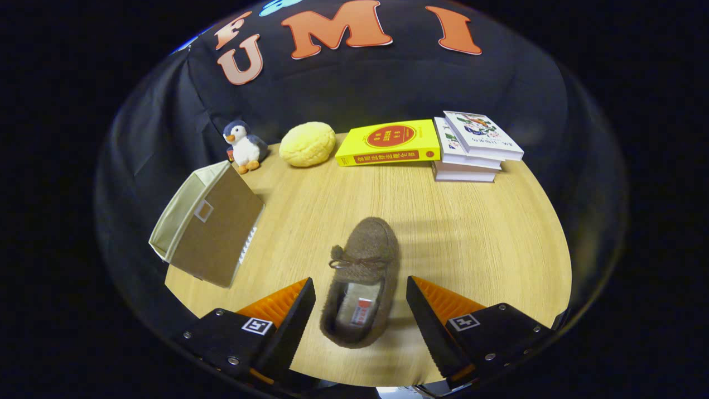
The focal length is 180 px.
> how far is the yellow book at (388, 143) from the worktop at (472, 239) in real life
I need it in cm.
31.9 centimeters
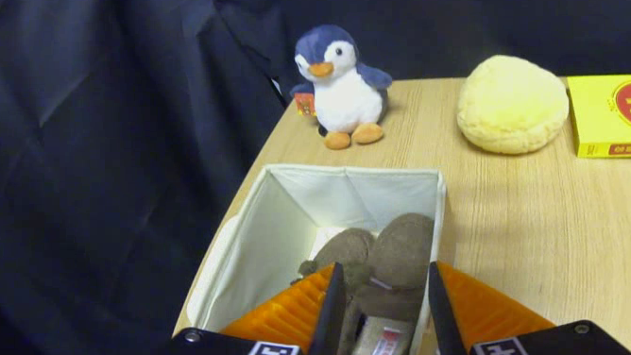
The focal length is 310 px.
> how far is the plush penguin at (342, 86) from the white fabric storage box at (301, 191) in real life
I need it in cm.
23.2 centimeters
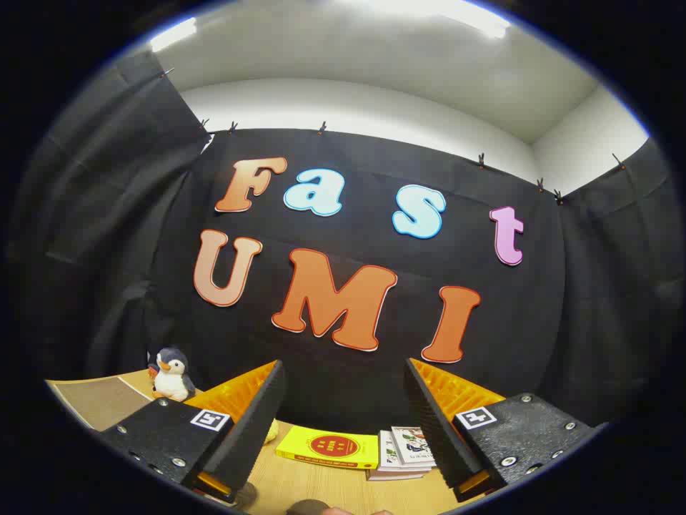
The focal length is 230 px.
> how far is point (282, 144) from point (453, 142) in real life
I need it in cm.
96.0 centimeters
